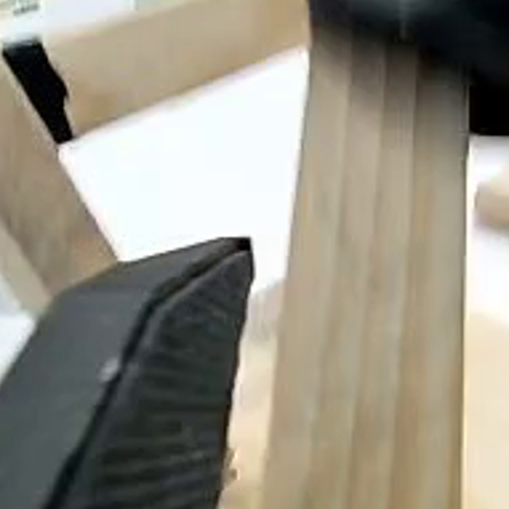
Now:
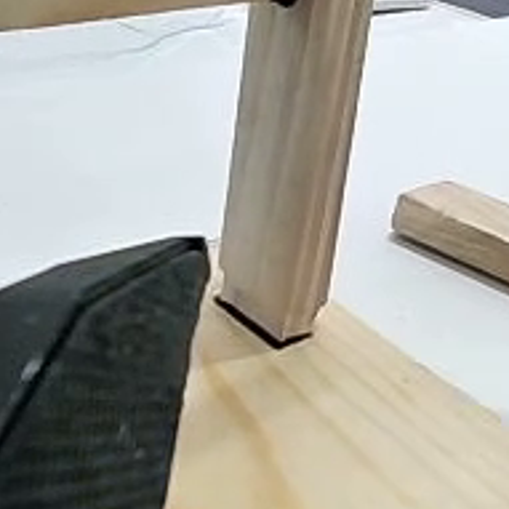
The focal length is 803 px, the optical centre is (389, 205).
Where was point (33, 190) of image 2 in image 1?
[150, 232]
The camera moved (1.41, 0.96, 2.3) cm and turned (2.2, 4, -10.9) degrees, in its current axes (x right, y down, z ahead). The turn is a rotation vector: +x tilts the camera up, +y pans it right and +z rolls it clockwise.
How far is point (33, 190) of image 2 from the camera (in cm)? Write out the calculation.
In image 1: (150, 232)
Lens distortion: small
With the camera's turn undone = (150, 232) rotated by (-2.2, -4, 10.9) degrees = (84, 211)
Shift in x = 84 - 33 = 51 px
Pixels from centre = 84 - 389 = -305 px
Depth = (focal length * move right - pixels from centre * move ahead) / shift = (803 * 1.41 - (-305) * 2.3) / 51 = (1132.23 - (-701.5)) / 51 = 1833.73 / 51 = 36.0 cm
